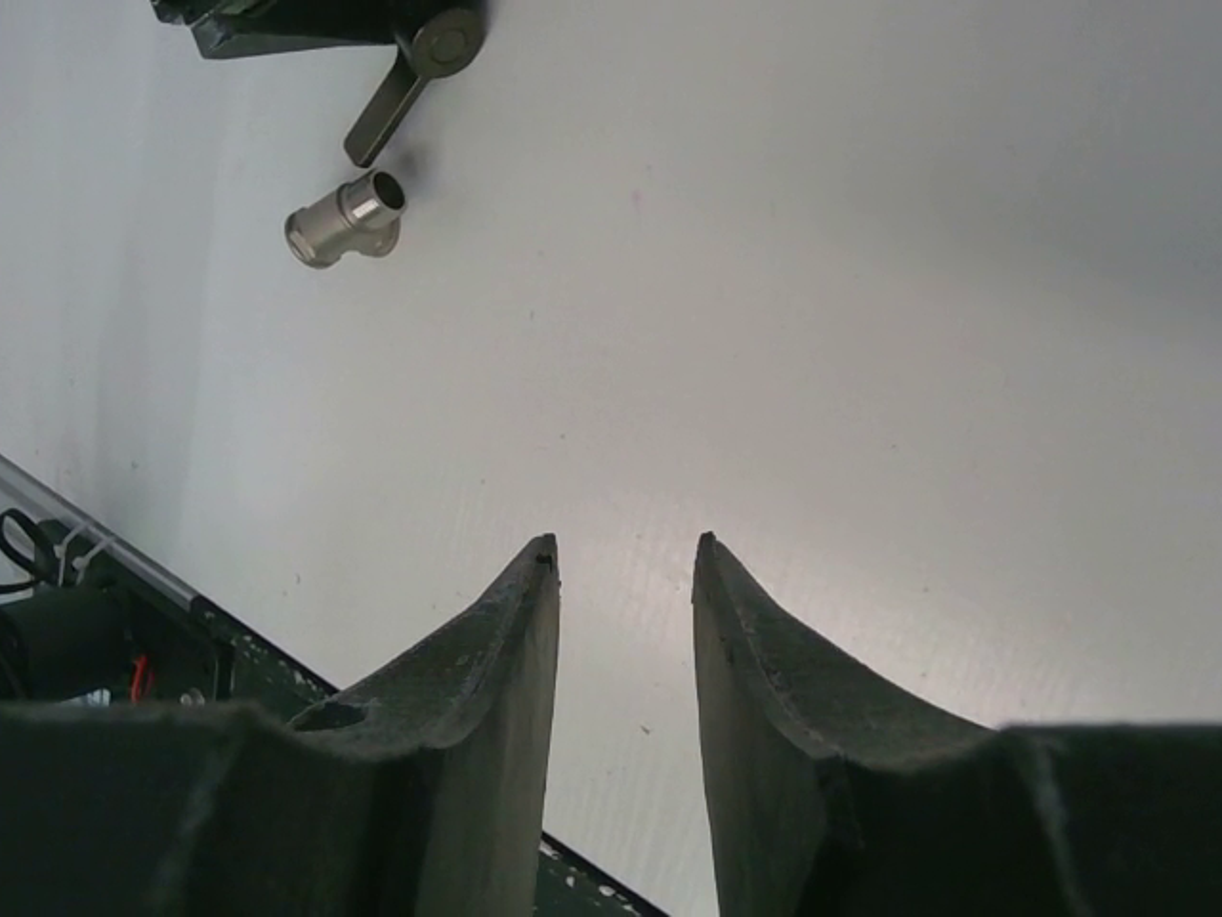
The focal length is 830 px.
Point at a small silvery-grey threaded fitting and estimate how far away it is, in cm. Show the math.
Pixel: (344, 224)
Opposite edges: (333, 191), (362, 253)
Size in pixels = sqrt((362 - 333)**2 + (253 - 191)**2) = 68 px
Actual size ~ 2.7 cm
Distance from the camera = focal length * actual size / size in pixels = 830 * 2.7 / 68 = 33.0 cm
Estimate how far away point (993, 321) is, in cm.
23.3
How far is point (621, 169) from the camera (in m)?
0.289
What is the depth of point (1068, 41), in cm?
21.6
